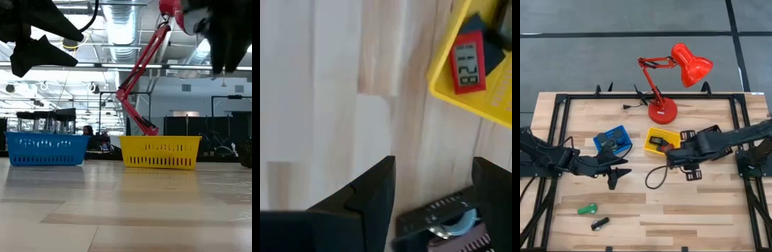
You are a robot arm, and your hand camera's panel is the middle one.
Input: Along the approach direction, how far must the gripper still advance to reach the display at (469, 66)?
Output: 0.15 m
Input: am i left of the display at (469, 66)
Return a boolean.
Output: true
